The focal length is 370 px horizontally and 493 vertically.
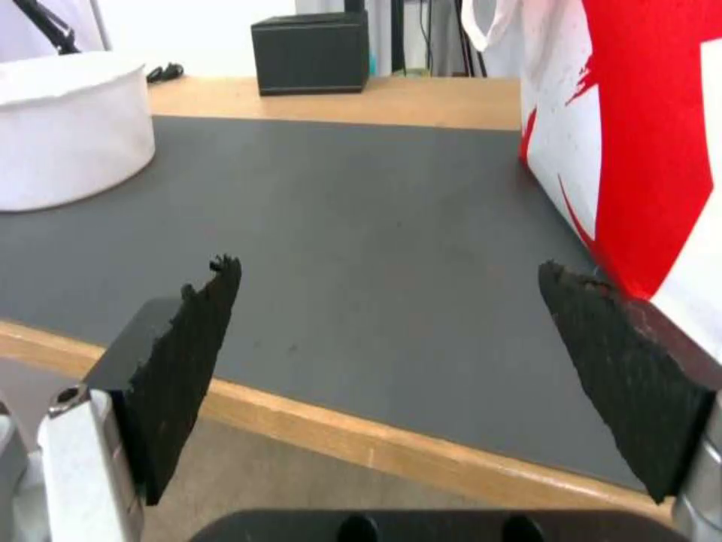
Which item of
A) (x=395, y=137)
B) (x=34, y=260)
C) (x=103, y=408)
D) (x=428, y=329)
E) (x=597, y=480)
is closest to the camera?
(x=103, y=408)

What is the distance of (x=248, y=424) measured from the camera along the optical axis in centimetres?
22.9

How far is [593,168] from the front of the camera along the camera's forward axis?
25.0 cm

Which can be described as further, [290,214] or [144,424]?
[290,214]

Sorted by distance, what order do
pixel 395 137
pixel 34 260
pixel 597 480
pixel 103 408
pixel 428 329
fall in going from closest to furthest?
pixel 103 408 < pixel 597 480 < pixel 428 329 < pixel 34 260 < pixel 395 137

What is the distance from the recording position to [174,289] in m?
0.304

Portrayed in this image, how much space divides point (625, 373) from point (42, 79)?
0.702 meters

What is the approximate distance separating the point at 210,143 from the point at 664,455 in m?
0.570

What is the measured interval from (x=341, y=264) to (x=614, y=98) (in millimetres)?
209

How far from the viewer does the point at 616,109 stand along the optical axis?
0.222 metres

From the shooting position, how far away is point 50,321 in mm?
287

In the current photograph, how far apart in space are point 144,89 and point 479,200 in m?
0.431

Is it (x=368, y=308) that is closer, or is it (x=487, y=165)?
(x=368, y=308)

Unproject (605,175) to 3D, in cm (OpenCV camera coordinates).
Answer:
(16.0, -4.4, 23.9)

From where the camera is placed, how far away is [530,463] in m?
0.185

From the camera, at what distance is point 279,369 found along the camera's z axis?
239 millimetres

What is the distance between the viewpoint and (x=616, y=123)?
0.223 m

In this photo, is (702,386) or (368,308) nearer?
(702,386)

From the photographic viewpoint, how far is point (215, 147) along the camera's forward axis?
0.529 m

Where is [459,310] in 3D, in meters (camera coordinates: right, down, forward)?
(0.071, 0.025, 0.266)

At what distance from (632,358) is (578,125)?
0.702 ft

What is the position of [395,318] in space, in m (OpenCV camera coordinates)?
(0.024, 0.029, 0.264)

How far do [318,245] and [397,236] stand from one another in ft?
0.240
